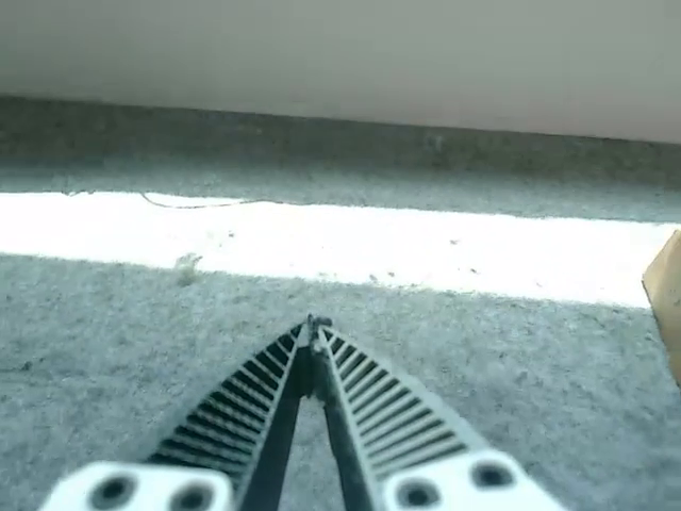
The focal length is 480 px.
1. How far does the camera sit from the surface at [458, 68]? Use mm. A rough figure will do. Number only.
440
2. How far is the surface at [286, 292] from me, looking through this camera? Use mm. A rough figure will do. Number only.
298
3. Guess how far the surface at [232, 187] is from the lens. Use mm. A rough figure will do. Number only.
372
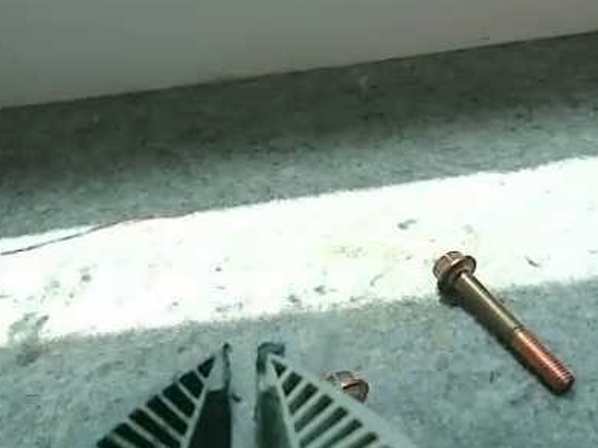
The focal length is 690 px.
4. How far does the camera sit from the surface at [31, 48]? Use mm. A rough figure will do. Number only.
438
5. How far is the surface at [75, 432] from me, looking through this camera? Use mm. A rough figure will do. Number only.
260
6. Guess how far the surface at [192, 275] is from the lens. Use mm. A rough figure will do. Number only.
326
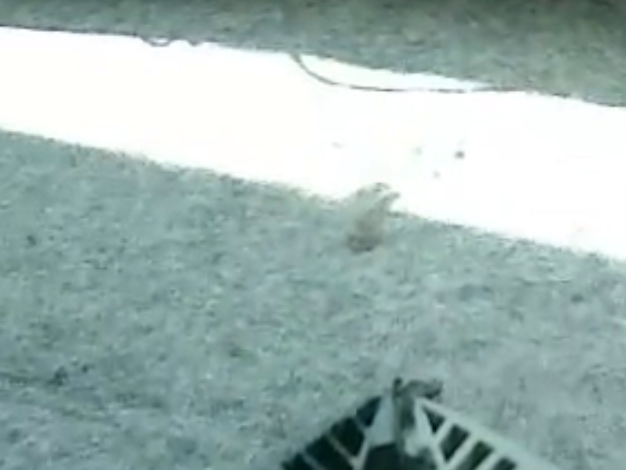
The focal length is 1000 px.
7. How far does the camera sit from the surface at [321, 172]? Use mm. A rough figure will do. Number only.
328
8. How far is the surface at [56, 406] from me, looking through this camera? Use mm. A rough figure will do. Number only.
272
9. Guess how far the surface at [21, 237] is from the lens. Use mm. A rough figure will do. Number only.
315
